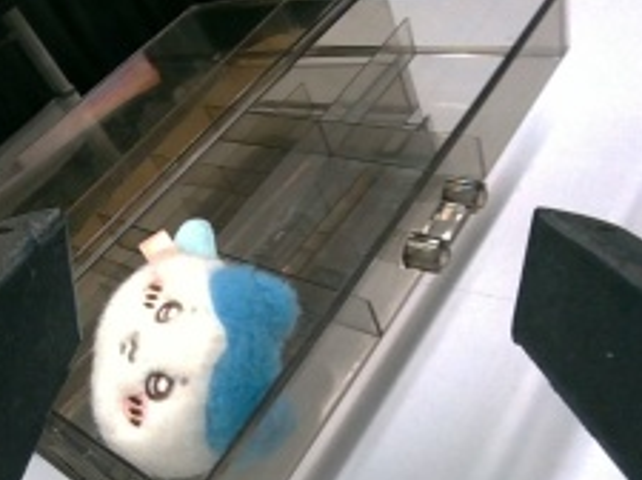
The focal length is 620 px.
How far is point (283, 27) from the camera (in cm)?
29.9
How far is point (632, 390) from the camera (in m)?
0.08
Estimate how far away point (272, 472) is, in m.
0.16
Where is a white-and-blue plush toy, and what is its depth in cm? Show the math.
Pixel: (189, 344)
Edges: (114, 453), (241, 263)
Span in the image = √((241 − 114)² + (453 − 263)²) = 229 px
Real span ≈ 6.2 cm
Distance from the camera = focal length × real span ÷ span in the image = 620 × 6.2 ÷ 229 = 16.8 cm
